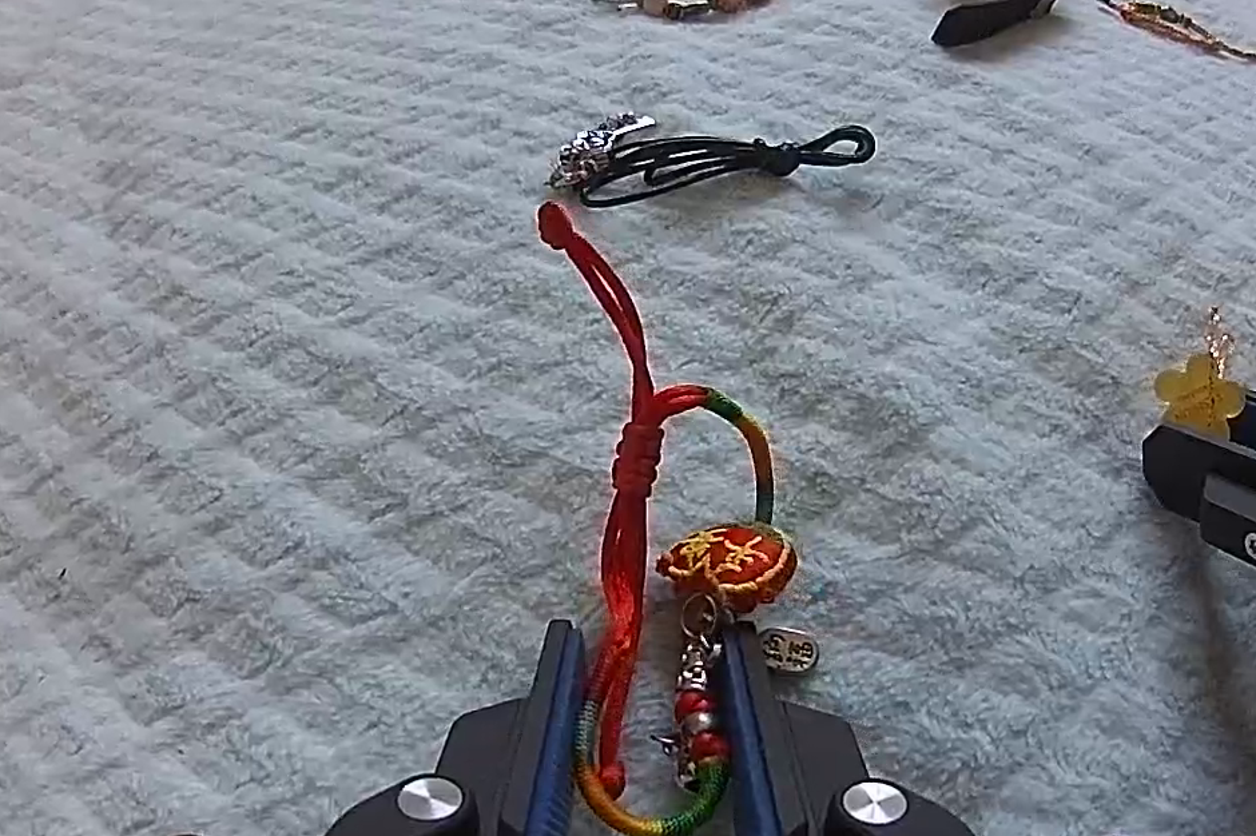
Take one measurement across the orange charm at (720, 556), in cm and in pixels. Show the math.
Actual span ~ 1.8 cm
Opposite edges: (680, 541), (788, 583)
Apparent span = sqrt((788 - 680)**2 + (583 - 541)**2) = 116 px
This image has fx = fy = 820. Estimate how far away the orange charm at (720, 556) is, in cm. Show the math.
Distance from the camera = focal length * actual span / apparent span = 820 * 1.8 / 116 = 12.7 cm
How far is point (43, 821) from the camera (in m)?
0.10
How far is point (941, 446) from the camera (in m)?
0.15
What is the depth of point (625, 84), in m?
0.23
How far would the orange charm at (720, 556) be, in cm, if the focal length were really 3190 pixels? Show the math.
Distance from the camera = focal length * actual span / apparent span = 3190 * 1.8 / 116 = 49.5 cm
